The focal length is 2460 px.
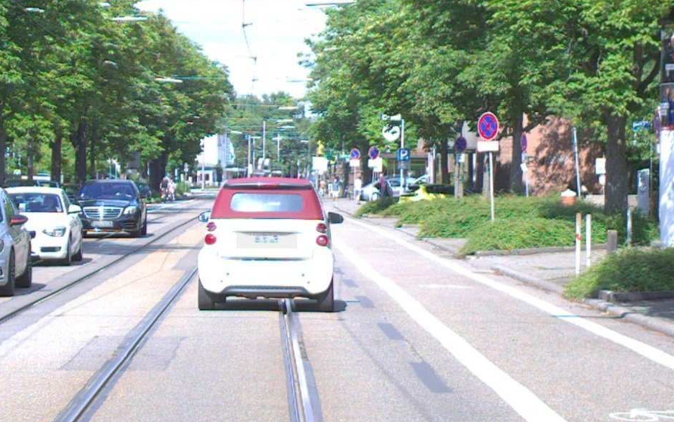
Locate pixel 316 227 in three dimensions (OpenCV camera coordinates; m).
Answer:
(-0.23, 0.18, 27.64)

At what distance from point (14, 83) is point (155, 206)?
15993mm

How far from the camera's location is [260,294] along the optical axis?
2762 cm

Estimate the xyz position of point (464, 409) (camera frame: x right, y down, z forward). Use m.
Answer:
(0.84, 1.31, 16.37)

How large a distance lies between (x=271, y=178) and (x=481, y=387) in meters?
10.2

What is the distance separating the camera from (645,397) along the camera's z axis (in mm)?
17905

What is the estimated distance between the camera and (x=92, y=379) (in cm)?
1840

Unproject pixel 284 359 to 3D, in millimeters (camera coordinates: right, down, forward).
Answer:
(-437, 1234, 20594)

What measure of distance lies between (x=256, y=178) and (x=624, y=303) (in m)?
5.64

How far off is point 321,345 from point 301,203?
4.95 m

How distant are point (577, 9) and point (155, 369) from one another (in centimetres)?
3276

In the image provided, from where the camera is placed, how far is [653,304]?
31.2m

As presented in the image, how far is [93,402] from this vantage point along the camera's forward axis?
54.3 ft

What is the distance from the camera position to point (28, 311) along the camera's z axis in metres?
27.6

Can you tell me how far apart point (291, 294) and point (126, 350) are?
6.03m

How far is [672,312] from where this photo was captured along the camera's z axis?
29.5 meters

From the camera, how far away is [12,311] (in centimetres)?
2757

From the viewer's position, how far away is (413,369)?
19.9m
